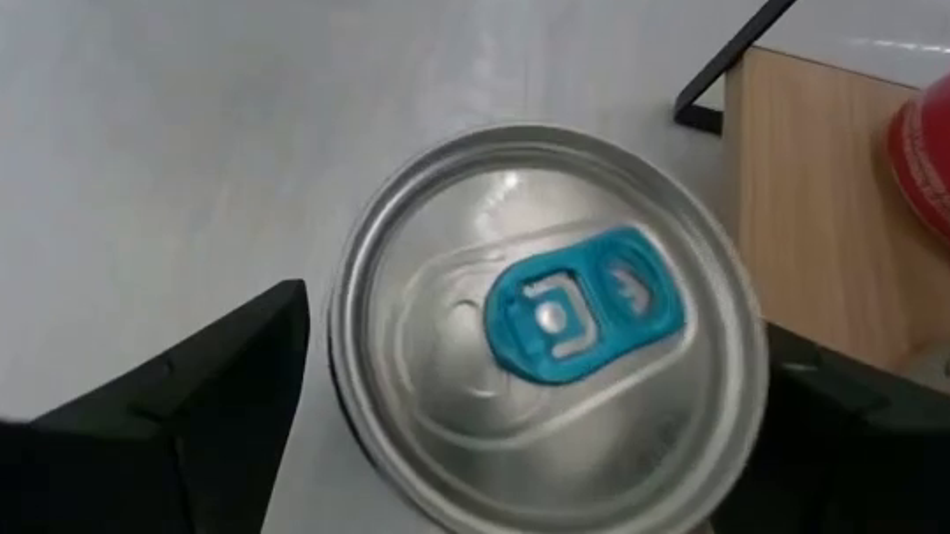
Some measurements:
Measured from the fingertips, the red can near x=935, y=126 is 162 mm away.
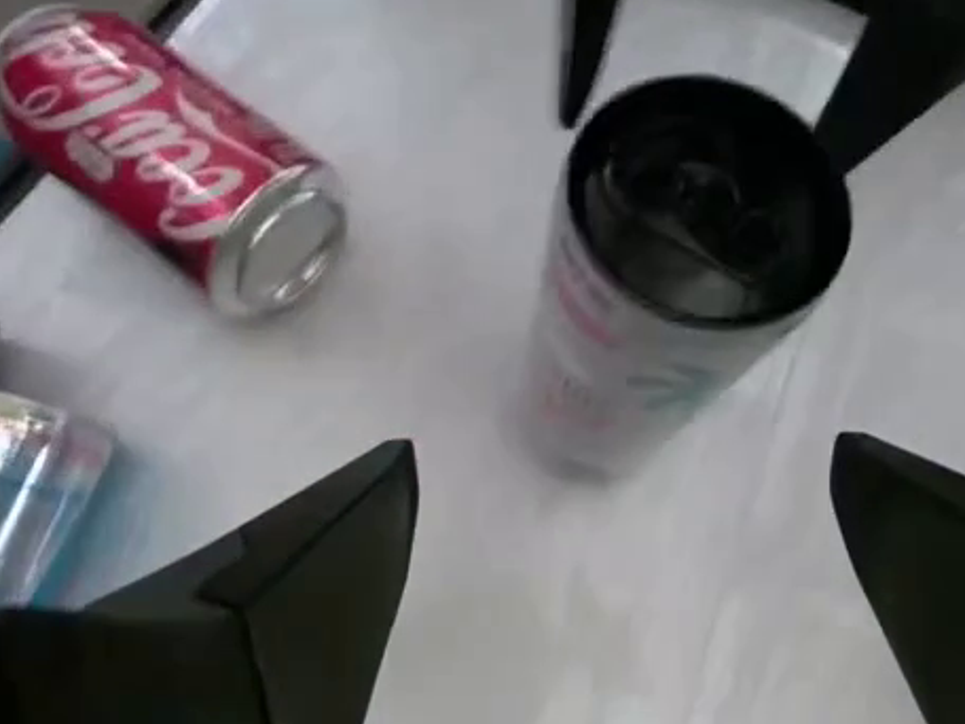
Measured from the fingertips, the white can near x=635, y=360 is 41 mm away.
